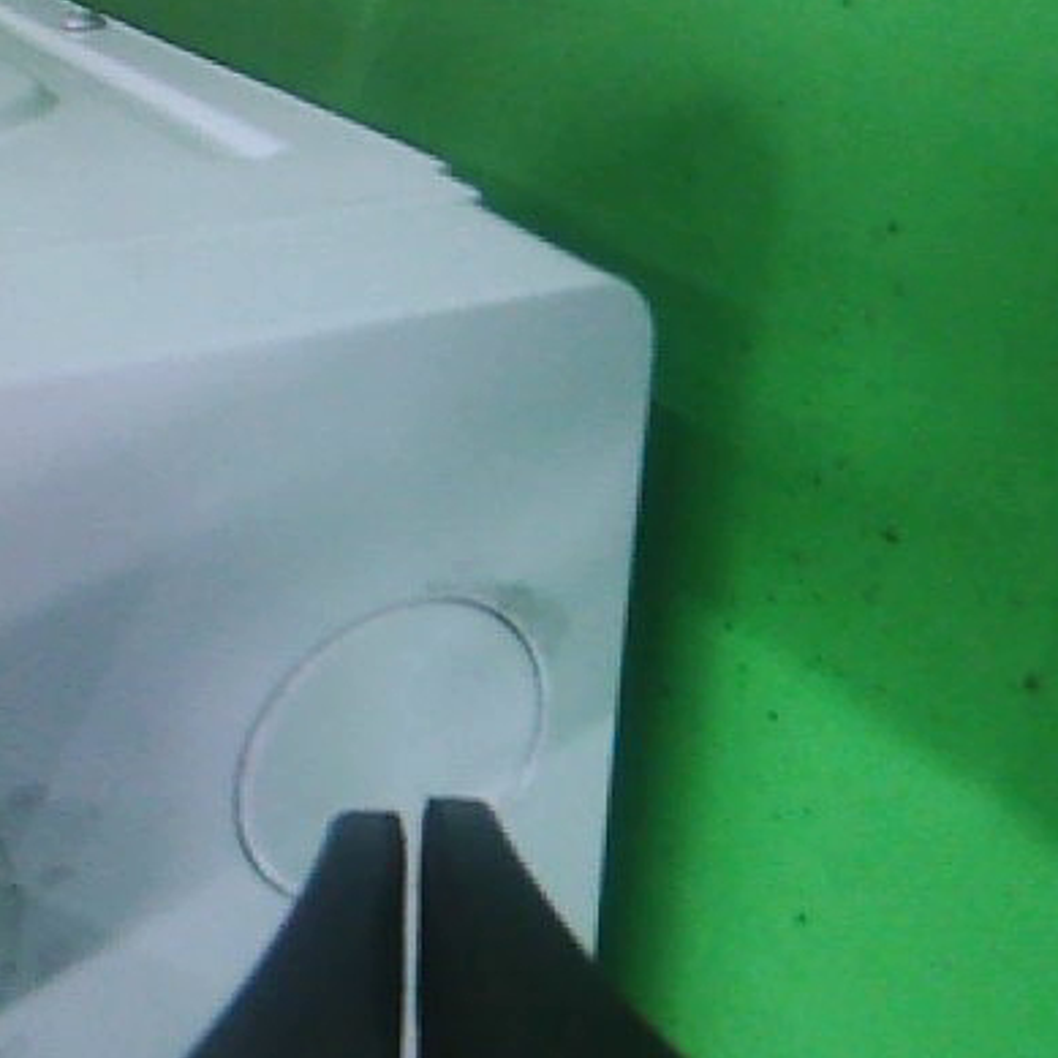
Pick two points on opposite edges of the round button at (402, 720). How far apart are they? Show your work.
True size ~ 3.3 cm
Edge pixels: (235, 801), (529, 660)
Size in the image = sqrt((529 - 235)**2 + (801 - 660)**2) = 326 px
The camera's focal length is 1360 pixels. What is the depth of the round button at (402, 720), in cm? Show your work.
Distance = focal length * true size / size in the image = 1360 * 3.3 / 326 = 13.8 cm
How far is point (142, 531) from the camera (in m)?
0.113
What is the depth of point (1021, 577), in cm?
11.9
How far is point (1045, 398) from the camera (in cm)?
11.3
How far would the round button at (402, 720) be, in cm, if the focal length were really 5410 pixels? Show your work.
Distance = focal length * true size / size in the image = 5410 * 3.3 / 326 = 54.8 cm
